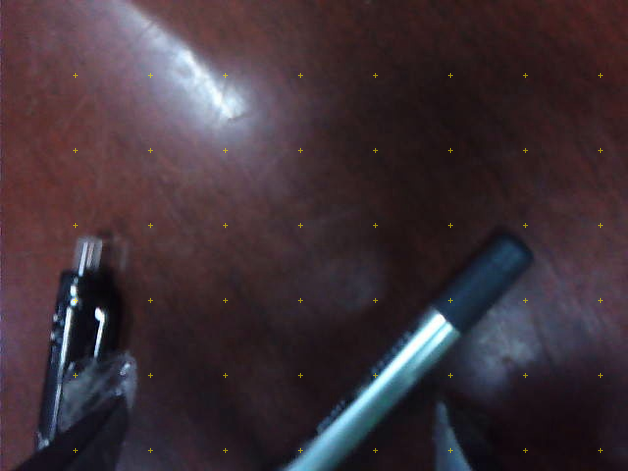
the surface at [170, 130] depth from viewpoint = 12.2cm.
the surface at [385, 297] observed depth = 10.6cm.
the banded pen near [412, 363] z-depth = 9.5cm.
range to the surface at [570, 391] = 9.5cm.
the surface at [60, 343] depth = 12.1cm.
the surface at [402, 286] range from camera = 10.5cm.
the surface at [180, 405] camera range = 12.0cm.
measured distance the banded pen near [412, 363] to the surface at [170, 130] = 8.7cm.
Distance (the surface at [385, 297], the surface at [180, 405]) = 6.3cm.
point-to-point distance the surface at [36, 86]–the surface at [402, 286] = 12.3cm.
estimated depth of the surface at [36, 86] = 13.5cm.
